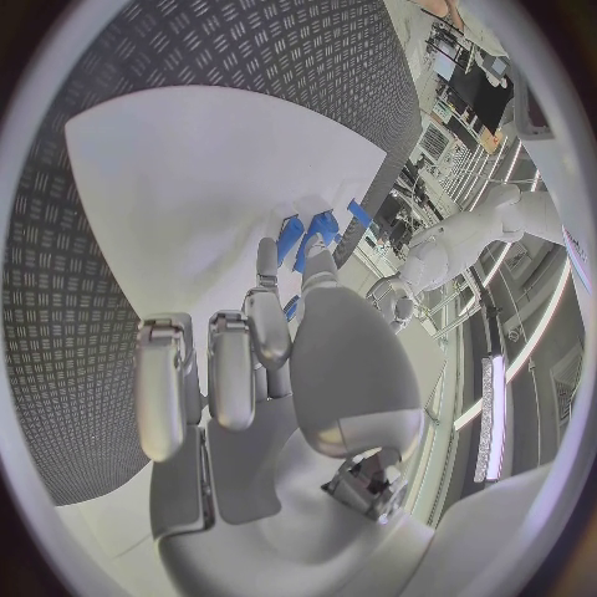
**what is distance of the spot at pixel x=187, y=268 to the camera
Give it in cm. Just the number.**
9.4

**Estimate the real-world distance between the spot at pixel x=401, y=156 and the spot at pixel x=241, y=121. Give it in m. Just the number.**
0.503

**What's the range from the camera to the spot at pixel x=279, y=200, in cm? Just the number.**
12.4

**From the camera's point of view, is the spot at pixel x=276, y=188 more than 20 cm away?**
Nope.

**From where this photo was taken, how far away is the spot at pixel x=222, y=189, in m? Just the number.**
0.080

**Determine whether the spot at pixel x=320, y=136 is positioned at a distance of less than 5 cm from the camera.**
Nope.

